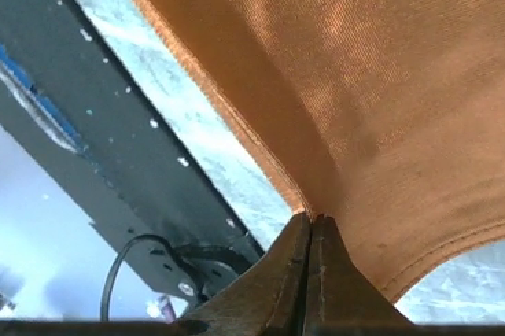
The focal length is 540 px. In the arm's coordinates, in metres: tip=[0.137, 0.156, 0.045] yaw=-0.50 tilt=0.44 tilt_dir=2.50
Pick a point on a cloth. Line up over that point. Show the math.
Cloth: at (468, 41)
Spot straight below the gripper: (357, 156)
Error right in the picture ≈ 0.026 m
Error up in the picture ≈ 0.047 m
Picture right, in the arm's axes = (cos(yaw), sin(yaw)) = (cos(-0.50), sin(-0.50)) = (0.878, -0.479)
Picture up, in the arm's axes = (-sin(yaw), cos(yaw)) = (0.479, 0.878)
Move = error right * picture right + error up * picture up = 0.026 * (0.878, -0.479) + 0.047 * (0.479, 0.878) = (0.045, 0.029) m
Goal = tip + move = (0.137, 0.156) + (0.045, 0.029) = (0.182, 0.185) m
Distance to move = sqrt(0.045^2 + 0.029^2) = 0.054 m
Lined up already (within 0.02 m)? 0.054 >= 0.02, so no
